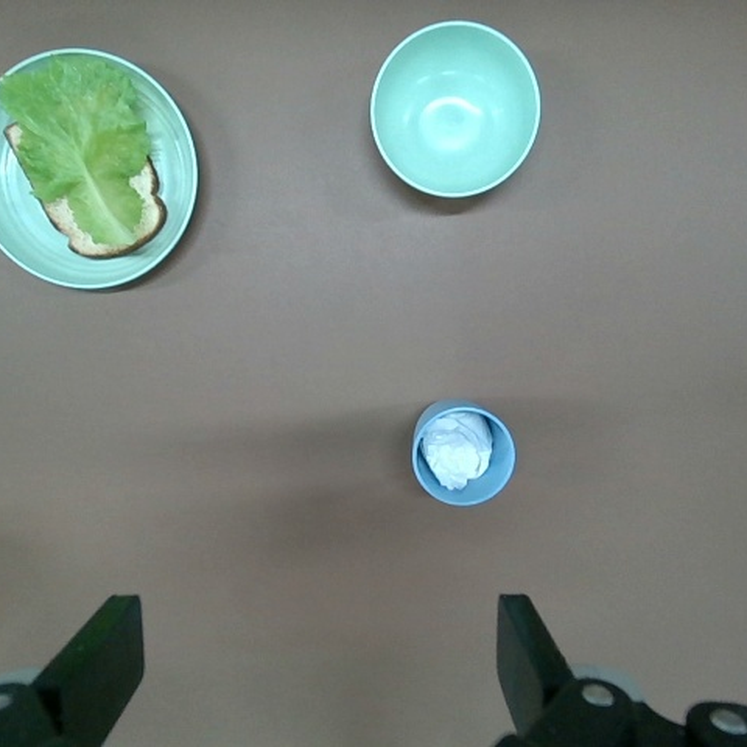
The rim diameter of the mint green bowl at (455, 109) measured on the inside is 4.9 in.
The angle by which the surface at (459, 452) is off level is 4°.
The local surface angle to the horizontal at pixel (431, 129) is 4°.
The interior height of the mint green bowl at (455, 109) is 1.5 in.
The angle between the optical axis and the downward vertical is 7°.
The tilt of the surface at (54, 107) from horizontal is 4°.
